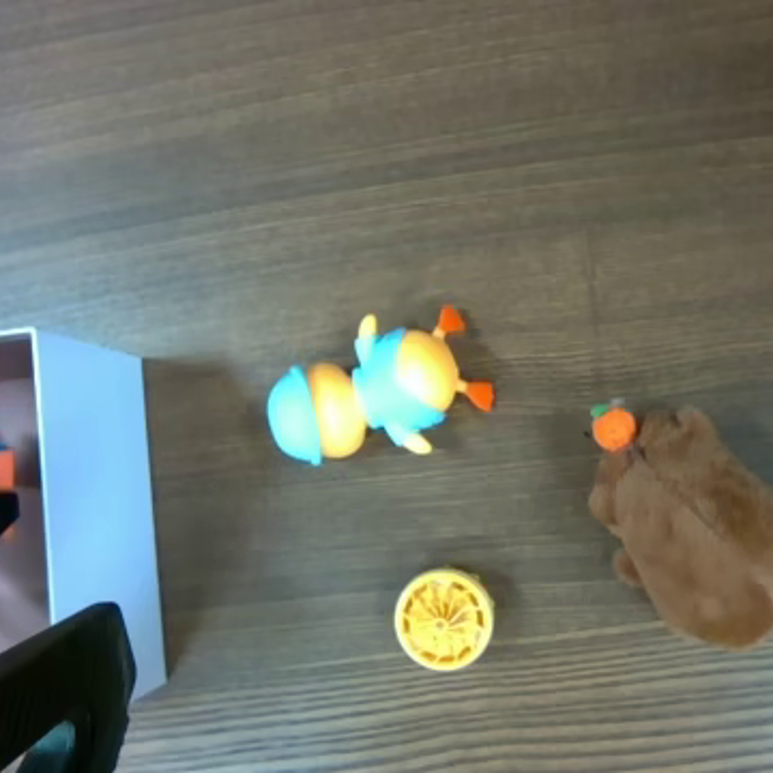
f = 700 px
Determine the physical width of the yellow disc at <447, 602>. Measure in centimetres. I'd say 5.1 centimetres.
